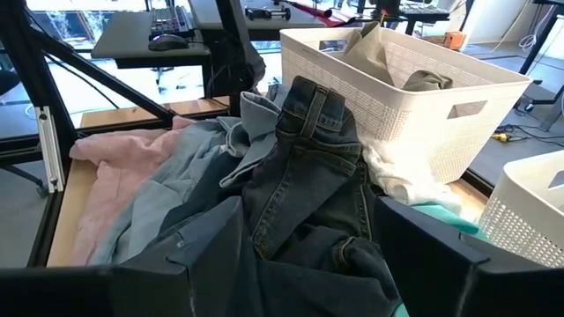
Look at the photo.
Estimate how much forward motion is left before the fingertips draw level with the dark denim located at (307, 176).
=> 19.8 cm
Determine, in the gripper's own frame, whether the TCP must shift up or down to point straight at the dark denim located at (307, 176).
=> down
